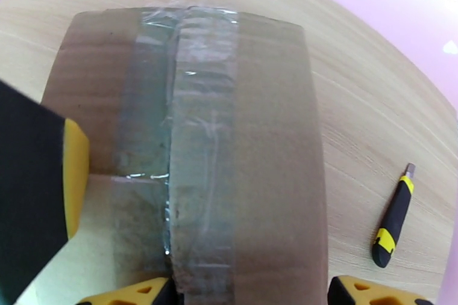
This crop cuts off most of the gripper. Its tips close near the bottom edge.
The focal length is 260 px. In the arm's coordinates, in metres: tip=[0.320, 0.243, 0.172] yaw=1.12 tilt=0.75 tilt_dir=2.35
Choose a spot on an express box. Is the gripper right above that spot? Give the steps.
Express box: at (265, 157)
Going straight down, the gripper lands at: (255, 292)
Offset right in the image ≈ 0.004 m
Offset up in the image ≈ 0.053 m
Image right, in the arm's axes = (cos(yaw), sin(yaw)) = (cos(1.12), sin(1.12)) = (0.436, 0.900)
Image up, in the arm's axes = (-sin(yaw), cos(yaw)) = (-0.900, 0.436)
Move = offset right * image right + offset up * image up = 0.004 * (0.436, 0.900) + 0.053 * (-0.900, 0.436) = (-0.046, 0.027) m
Target = tip + move = (0.320, 0.243) + (-0.046, 0.027) = (0.274, 0.270) m
Length of the move = sqrt((-0.046)^2 + 0.027^2) = 0.053 m
Lined up (within 0.02 m)? 0.053 >= 0.02, so no
